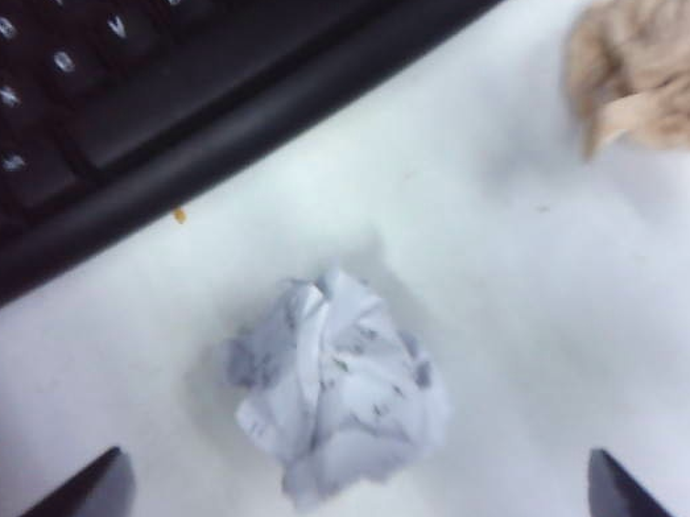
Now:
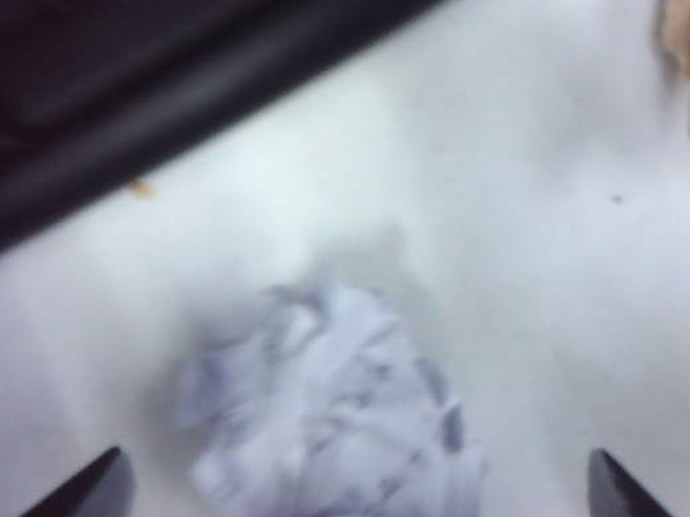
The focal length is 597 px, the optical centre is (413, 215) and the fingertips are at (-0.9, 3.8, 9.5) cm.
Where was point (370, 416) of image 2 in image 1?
[365, 362]
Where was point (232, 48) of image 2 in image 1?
[251, 105]
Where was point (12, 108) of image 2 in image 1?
[82, 155]
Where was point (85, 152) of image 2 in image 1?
[136, 187]
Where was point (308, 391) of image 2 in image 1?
[319, 344]
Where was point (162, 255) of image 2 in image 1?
[197, 264]
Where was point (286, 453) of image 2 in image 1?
[307, 388]
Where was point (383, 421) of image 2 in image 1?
[374, 366]
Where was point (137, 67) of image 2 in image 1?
[179, 122]
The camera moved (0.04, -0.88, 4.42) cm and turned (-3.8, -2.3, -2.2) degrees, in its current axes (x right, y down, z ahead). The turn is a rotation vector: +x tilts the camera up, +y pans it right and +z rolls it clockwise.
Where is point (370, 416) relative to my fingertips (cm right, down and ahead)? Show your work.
In image 1: (365, 362)
Lens distortion: small
Without the rotation = (365, 362) rotated by (3.8, 2.3, 2.2) degrees = (385, 319)
Shift in y = 319 - 416 = -97 px
Pixels from centre = 319 - 215 = 104 px
Depth = (focal length * move down - pixels from centre * move ahead) / shift = (597 * (-0.88) - 104 * 4.42) / (-97) = (-525.36 - 459.68) / (-97) = -985.04 / (-97) = 10.2 cm
Right of the camera = (x - centre x) * depth / focal length = (370 - 413) * 10.2 / 597 = -0.7 cm
Down from the camera = (y - centre y) * depth / focal length = (416 - 215) * 10.2 / 597 = 3.4 cm
Offset = (right, down, depth) - fingertips = (-0.7, 3.4, 10.2) - (-0.9, 3.8, 9.5) = (0.2, -0.4, 0.7) cm
Between the fingers? maybe
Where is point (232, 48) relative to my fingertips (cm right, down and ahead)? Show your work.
In image 1: (251, 105)
Lens distortion: small
Without the rotation = (251, 105) rotated by (3.8, 2.3, 2.2) degrees = (279, 59)
Shift in x = 279 - 232 = 47 px
Pixels from centre = 279 - 413 = -134 px
Depth = (focal length * move right - pixels from centre * move ahead) / shift = (597 * 0.04 - (-134) * 4.42) / 47 = (23.88 - (-592.28)) / 47 = 616.16 / 47 = 13.1 cm
Right of the camera = (x - centre x) * depth / focal length = (232 - 413) * 13.1 / 597 = -4.0 cm
Down from the camera = (y - centre y) * depth / focal length = (48 - 215) * 13.1 / 597 = -3.7 cm
Offset = (right, down, depth) - fingertips = (-4.0, -3.7, 13.1) - (-0.9, 3.8, 9.5) = (-3.1, -7.5, 3.6) cm
Between the fingers? no
